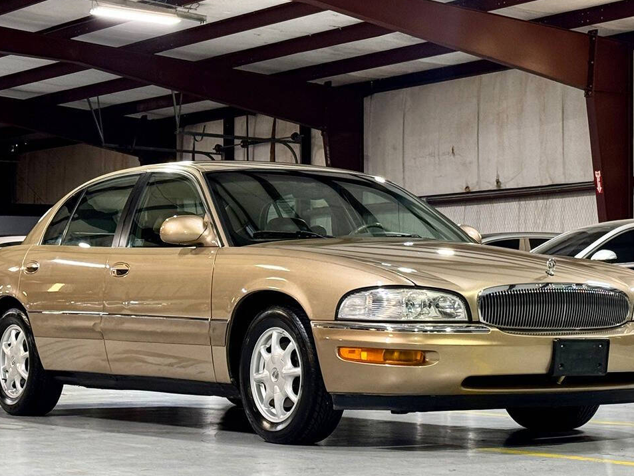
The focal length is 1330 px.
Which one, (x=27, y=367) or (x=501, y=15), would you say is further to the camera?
(x=501, y=15)

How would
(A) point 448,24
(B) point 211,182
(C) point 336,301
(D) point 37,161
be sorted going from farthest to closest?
(D) point 37,161, (A) point 448,24, (B) point 211,182, (C) point 336,301

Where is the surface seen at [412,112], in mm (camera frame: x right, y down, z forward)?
(1890, -2484, 26541)

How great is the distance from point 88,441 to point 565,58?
15454 mm

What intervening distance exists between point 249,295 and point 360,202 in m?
1.25

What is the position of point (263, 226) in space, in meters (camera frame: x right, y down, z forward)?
(-0.29, -0.06, 7.06)

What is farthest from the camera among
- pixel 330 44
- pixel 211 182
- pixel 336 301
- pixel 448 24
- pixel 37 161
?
pixel 37 161

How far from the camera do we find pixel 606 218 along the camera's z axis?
21.5 metres

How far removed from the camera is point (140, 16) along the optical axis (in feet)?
65.1

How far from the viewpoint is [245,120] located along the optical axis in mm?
31156

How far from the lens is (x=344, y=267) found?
6.17 meters

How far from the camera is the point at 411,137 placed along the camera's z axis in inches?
1044

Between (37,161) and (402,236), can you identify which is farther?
(37,161)

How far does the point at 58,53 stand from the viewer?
23.2 meters

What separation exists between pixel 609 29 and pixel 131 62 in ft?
28.1

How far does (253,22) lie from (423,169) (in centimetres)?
548

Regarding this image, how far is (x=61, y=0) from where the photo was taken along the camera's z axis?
21.0m

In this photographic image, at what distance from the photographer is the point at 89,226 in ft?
26.3

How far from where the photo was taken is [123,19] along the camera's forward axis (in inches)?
855

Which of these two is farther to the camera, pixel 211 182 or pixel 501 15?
pixel 501 15

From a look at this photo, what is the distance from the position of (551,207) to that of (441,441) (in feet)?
57.3

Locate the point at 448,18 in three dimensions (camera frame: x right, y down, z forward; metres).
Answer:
(1.90, -3.17, 19.40)

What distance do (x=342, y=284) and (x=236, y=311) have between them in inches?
29.6
